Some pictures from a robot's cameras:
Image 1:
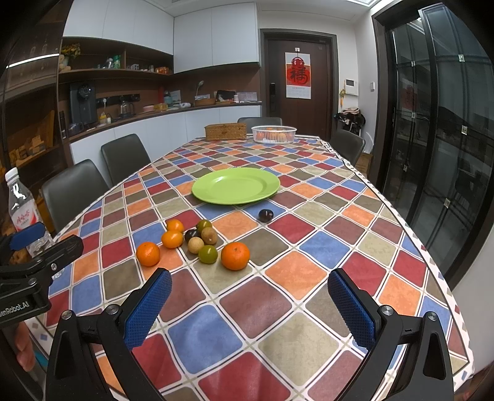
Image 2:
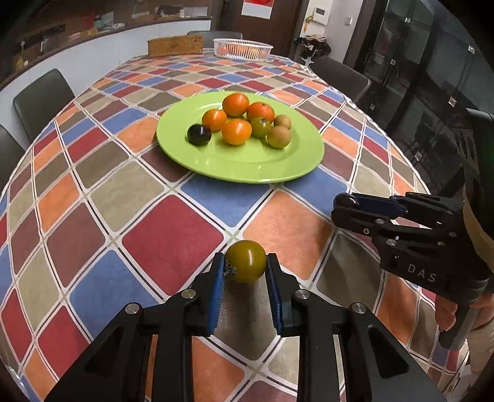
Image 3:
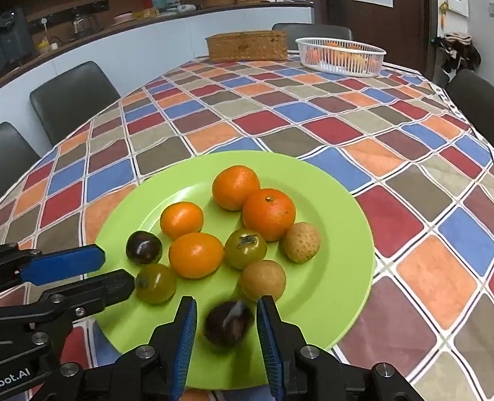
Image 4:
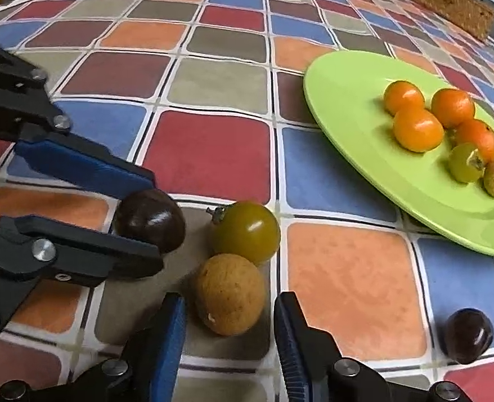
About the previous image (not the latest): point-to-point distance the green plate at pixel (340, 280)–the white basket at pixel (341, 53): 63.7 centimeters
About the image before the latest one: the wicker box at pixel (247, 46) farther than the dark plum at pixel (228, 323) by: 59.5 centimeters
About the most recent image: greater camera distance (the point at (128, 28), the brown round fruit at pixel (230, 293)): the point at (128, 28)
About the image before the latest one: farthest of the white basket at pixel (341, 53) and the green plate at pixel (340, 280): the white basket
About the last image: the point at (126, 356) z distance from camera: 8.3 centimeters
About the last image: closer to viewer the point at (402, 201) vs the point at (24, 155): the point at (24, 155)
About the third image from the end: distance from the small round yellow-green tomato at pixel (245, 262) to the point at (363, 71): 203.6 centimeters
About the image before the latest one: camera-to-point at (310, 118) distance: 37.3 centimeters
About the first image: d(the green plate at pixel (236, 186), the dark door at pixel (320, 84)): 241.7 centimeters
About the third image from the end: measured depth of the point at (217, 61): 55.1 centimeters
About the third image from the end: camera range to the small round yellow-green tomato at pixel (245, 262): 10.6 centimeters
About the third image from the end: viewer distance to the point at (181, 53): 62.2 centimeters
